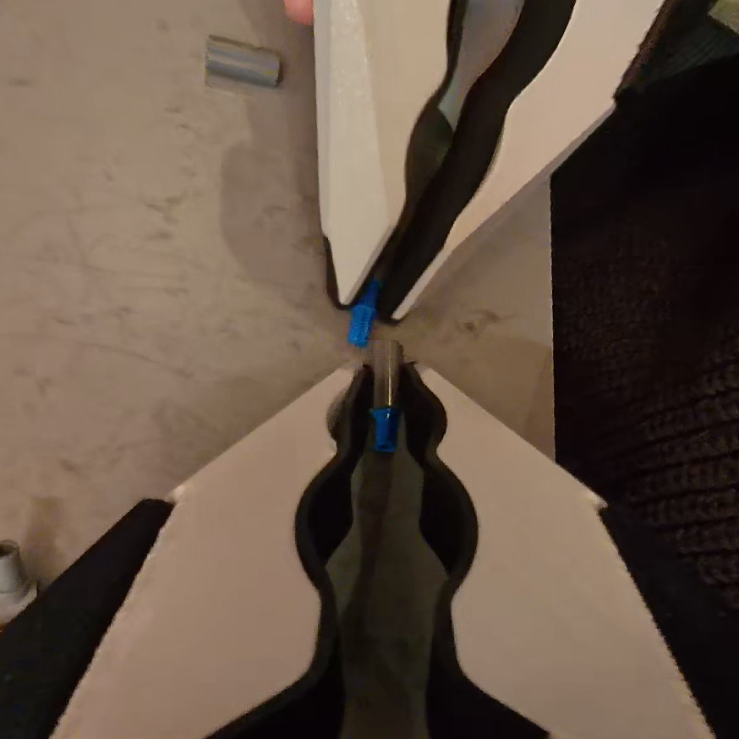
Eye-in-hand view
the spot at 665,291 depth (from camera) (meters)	0.171
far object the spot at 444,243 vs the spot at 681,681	spot at 444,243
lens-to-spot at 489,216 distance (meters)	0.145
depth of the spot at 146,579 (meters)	0.082
